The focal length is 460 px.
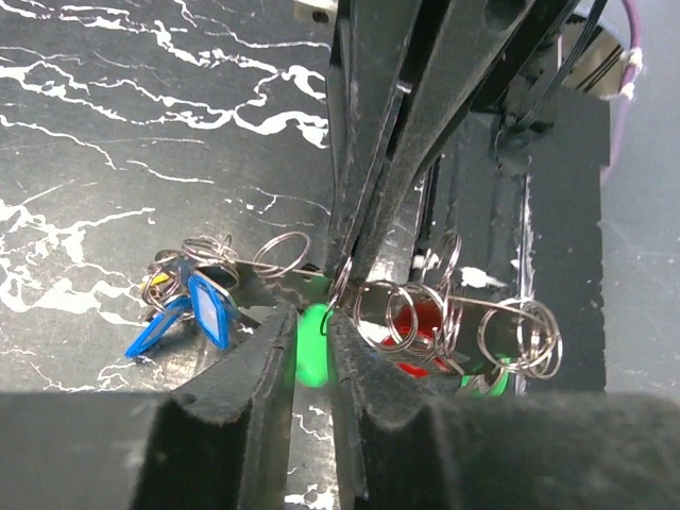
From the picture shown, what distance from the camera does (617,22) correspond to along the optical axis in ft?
1.356

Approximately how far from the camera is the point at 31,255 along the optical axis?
241mm

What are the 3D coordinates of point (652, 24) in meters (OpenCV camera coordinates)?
(0.278, -0.205, 0.421)

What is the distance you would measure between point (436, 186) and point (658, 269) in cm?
16.0

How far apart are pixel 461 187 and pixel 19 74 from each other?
297 millimetres

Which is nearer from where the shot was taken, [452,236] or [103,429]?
[103,429]

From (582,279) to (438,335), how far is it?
0.196 m

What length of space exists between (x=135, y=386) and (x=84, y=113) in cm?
17.4

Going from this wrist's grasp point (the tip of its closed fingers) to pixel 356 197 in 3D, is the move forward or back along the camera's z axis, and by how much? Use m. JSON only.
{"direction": "back", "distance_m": 0.025}

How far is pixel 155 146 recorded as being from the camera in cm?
28.1

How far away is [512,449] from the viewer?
0.031m

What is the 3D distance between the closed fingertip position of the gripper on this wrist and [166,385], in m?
0.123

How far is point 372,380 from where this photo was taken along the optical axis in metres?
0.084

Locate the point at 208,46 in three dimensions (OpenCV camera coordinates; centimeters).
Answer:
(-9.3, -14.7, 31.9)

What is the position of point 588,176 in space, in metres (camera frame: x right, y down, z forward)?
(0.177, -0.056, 0.337)

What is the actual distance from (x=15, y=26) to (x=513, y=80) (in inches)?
13.86

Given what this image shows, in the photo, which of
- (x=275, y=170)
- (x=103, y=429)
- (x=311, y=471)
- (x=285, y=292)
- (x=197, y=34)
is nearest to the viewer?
(x=103, y=429)

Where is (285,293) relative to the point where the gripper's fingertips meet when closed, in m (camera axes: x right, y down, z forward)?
(-0.010, -0.005, 0.016)

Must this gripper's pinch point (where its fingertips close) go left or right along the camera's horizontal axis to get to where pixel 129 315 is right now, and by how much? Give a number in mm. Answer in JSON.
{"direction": "left", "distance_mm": 103}

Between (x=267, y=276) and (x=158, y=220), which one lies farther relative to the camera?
(x=158, y=220)

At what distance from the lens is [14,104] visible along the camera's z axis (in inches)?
10.76

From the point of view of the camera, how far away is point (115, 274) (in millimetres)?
246

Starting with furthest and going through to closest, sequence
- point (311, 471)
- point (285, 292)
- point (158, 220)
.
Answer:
point (158, 220) > point (311, 471) > point (285, 292)

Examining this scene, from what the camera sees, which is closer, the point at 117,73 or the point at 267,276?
the point at 267,276

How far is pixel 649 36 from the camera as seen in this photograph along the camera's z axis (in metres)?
0.414

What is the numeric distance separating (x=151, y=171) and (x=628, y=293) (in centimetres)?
31.3

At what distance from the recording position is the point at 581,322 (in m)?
0.289
